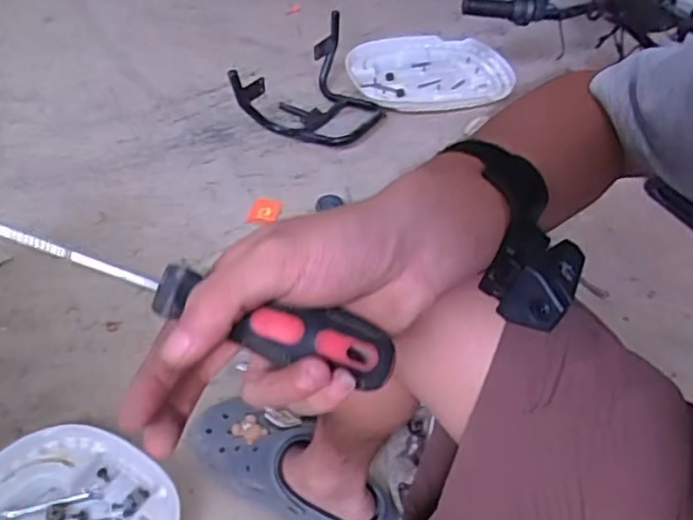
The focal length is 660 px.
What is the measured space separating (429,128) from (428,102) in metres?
0.09

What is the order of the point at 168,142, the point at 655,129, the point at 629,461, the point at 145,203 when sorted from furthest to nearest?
the point at 168,142 > the point at 145,203 > the point at 629,461 > the point at 655,129

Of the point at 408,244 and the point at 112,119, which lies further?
the point at 112,119

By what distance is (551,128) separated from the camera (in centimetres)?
40.0

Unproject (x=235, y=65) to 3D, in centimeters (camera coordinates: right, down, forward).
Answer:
(-26.8, -46.9, 158.4)

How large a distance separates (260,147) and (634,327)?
0.76m

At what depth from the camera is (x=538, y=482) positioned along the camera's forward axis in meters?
0.44

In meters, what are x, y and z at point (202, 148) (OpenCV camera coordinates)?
(-0.289, -0.224, 1.326)

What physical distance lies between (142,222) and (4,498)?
1.667ft

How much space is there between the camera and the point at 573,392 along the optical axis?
0.43 metres

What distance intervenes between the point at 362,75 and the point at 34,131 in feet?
2.33

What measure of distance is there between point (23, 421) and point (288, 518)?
380 mm

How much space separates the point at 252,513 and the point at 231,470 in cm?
5.6

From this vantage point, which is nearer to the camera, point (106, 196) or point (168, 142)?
point (106, 196)

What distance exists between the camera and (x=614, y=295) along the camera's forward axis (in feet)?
3.46

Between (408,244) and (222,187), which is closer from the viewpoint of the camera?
(408,244)

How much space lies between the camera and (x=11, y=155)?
1267mm

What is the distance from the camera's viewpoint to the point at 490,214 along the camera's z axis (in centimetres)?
32.4

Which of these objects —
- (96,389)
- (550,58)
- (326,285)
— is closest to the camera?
(326,285)

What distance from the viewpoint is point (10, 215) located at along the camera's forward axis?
1.14 m

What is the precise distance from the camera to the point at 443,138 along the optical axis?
1.39 m

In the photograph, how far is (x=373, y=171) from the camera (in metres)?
1.30

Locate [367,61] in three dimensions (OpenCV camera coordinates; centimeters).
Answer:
(5.0, -46.6, 154.5)
